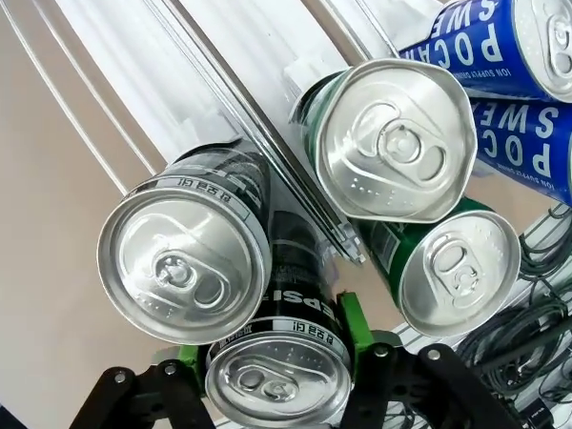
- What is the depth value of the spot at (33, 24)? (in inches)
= 7.6
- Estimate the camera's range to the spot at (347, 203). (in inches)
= 3.9
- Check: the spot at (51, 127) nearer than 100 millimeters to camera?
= nope
